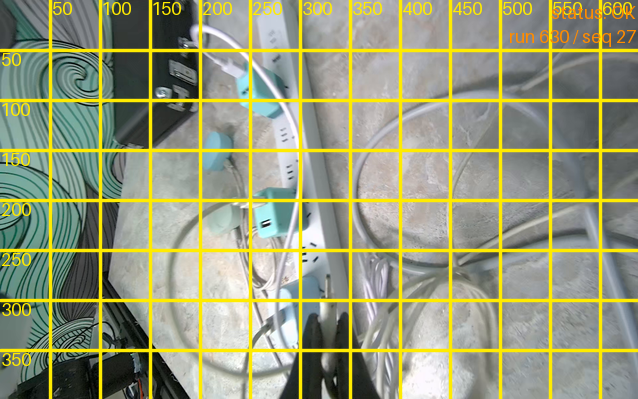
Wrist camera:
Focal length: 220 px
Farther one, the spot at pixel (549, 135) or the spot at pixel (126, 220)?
The spot at pixel (126, 220).
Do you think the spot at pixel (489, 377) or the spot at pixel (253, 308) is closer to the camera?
The spot at pixel (489, 377).
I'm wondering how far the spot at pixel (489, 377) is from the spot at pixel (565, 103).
20.0 centimetres.
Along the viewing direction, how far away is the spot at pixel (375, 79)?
23.7 centimetres.
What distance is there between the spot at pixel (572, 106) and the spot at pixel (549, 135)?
2.4 centimetres.
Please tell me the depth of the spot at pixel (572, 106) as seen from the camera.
15.9 centimetres.
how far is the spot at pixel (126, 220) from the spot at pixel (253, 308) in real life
47.2 centimetres.
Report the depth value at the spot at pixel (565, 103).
16.1 centimetres.
